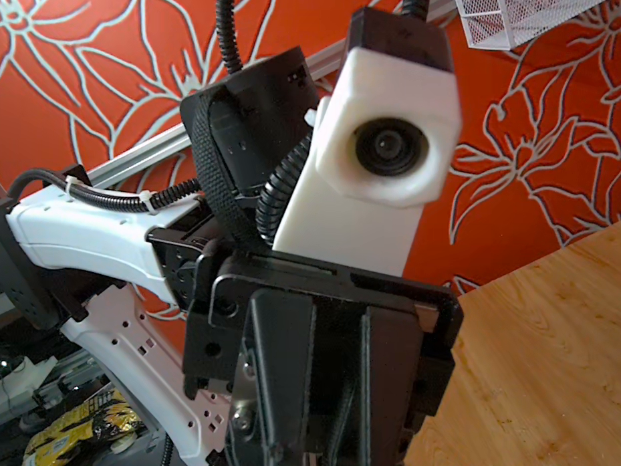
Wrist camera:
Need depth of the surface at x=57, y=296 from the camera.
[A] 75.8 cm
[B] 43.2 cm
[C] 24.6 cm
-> B
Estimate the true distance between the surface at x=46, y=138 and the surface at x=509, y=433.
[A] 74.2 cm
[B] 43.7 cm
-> A
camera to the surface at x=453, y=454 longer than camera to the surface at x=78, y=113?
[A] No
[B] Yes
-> A
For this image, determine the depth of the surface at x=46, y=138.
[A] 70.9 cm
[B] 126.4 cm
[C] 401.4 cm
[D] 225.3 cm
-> A
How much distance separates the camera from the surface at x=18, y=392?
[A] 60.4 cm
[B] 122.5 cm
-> B
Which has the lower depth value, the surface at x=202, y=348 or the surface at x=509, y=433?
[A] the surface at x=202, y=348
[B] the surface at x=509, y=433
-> A
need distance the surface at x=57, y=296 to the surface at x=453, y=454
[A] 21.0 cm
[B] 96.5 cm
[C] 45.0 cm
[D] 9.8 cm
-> C
